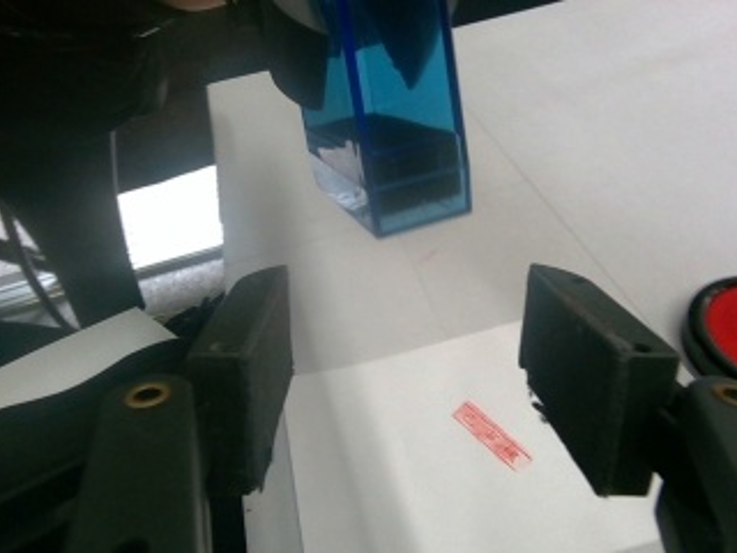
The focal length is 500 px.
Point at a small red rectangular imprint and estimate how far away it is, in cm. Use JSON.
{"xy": [491, 436], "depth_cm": 21.0}
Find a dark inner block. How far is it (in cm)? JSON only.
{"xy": [390, 144], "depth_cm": 9.9}
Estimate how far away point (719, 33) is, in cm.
40.8
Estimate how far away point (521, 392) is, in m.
0.22
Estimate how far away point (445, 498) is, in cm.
19.6
